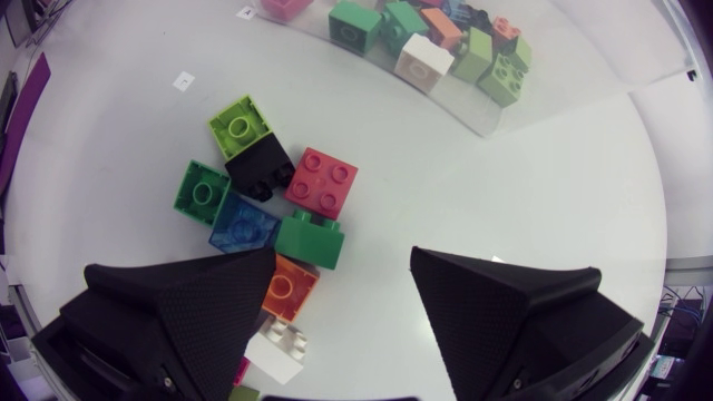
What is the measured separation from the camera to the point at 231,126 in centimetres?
13.6

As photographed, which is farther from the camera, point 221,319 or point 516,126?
point 516,126

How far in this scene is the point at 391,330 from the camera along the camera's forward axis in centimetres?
14.4

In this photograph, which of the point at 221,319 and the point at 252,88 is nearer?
the point at 221,319

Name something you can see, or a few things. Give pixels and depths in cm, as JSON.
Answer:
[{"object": "red brick", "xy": [323, 182], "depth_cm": 13.6}, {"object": "dark green brick", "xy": [310, 241], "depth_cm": 12.0}, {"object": "black brick", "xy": [259, 167], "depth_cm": 12.3}]

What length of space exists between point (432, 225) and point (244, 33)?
8.21 inches

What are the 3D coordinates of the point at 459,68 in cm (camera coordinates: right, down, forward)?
(6.4, -6.8, 12.2)

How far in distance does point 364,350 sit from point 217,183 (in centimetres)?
14.0

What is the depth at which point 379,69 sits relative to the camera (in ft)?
0.563

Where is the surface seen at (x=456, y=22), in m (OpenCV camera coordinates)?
(0.052, -0.078, 0.092)

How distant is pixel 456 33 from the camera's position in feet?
0.327

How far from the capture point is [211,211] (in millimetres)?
135

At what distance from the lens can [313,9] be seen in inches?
5.47

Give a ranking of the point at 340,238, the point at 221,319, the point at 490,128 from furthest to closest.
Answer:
the point at 490,128 → the point at 340,238 → the point at 221,319

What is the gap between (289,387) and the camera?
13.2cm

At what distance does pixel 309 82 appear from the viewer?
16.7 centimetres

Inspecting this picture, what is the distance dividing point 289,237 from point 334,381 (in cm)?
11.0

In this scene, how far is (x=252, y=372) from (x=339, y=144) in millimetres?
170
